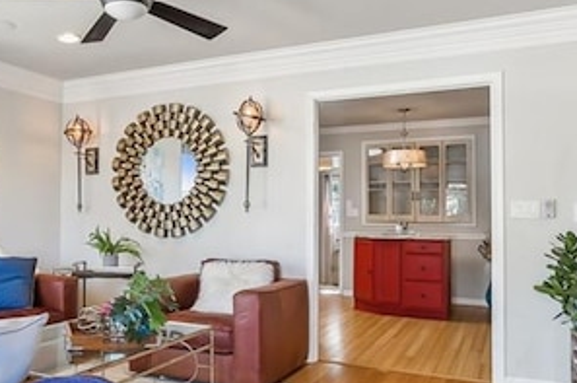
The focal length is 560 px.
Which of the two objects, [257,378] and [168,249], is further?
[168,249]

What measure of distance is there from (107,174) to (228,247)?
4.50ft

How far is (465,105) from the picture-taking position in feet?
23.1

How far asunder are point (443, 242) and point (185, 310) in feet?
12.1

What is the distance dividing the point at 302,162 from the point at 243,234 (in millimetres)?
745

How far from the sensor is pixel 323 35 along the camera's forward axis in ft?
13.8

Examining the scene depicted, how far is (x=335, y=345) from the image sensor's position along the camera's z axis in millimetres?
5093

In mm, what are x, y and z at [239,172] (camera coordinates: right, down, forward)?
(-417, -151, 4646)

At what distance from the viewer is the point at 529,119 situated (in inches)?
160

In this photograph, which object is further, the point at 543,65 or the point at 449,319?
the point at 449,319

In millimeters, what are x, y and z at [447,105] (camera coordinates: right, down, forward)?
(1756, -950, 7002)

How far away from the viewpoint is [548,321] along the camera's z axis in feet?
12.8

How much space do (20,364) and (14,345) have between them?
0.16ft

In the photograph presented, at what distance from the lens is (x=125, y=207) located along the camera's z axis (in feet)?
16.2

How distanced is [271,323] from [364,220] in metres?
4.74

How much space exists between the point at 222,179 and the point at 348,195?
3.90 meters

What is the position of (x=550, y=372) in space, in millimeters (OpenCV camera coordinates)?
(1641, 1174, 3888)

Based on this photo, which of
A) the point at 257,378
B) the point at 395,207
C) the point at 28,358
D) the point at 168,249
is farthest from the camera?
the point at 395,207

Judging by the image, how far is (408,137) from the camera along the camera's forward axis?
8041 mm

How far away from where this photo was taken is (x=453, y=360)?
4629mm

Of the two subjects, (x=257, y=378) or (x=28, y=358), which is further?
(x=257, y=378)

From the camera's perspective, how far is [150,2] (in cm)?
252

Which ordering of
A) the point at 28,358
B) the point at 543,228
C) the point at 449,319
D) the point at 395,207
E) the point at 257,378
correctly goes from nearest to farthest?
the point at 28,358 → the point at 257,378 → the point at 543,228 → the point at 449,319 → the point at 395,207
